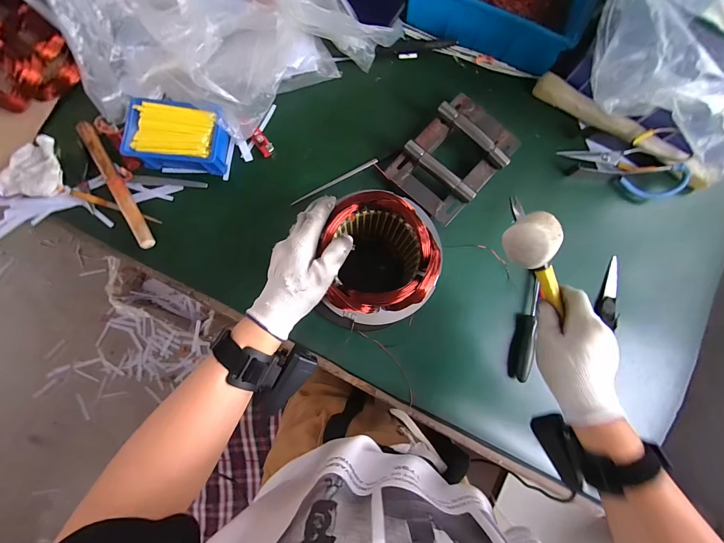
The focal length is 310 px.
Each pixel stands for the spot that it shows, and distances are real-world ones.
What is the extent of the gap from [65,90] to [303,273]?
659 millimetres

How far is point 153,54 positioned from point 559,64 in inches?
26.11

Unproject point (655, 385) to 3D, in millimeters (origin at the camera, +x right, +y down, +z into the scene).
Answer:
(474, 184, 496)

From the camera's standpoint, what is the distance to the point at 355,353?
0.49 metres

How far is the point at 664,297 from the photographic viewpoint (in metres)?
0.50

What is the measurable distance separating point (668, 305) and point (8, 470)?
2231 mm

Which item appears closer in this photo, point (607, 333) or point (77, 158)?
point (607, 333)

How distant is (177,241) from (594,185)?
0.74 meters

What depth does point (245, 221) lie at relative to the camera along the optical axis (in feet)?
1.73

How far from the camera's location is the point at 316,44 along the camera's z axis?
0.54 m

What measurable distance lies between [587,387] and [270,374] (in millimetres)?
299

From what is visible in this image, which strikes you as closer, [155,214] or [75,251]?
[155,214]

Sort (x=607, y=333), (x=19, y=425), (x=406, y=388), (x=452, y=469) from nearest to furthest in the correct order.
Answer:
1. (x=607, y=333)
2. (x=452, y=469)
3. (x=406, y=388)
4. (x=19, y=425)

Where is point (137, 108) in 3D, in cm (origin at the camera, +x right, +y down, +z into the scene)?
(-35.2, -25.5, 47.9)

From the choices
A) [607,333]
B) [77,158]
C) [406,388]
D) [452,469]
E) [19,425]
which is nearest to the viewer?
[607,333]

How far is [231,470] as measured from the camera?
2.350 ft

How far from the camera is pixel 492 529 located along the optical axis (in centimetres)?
20.6

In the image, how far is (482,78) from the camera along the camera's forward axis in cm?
56.3

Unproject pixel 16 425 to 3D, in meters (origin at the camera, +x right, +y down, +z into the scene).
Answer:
(-1.427, 0.635, 1.261)

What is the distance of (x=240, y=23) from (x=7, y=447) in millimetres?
1853

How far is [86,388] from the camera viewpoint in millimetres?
1287

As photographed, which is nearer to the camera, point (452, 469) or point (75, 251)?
point (452, 469)

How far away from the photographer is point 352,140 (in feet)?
1.83
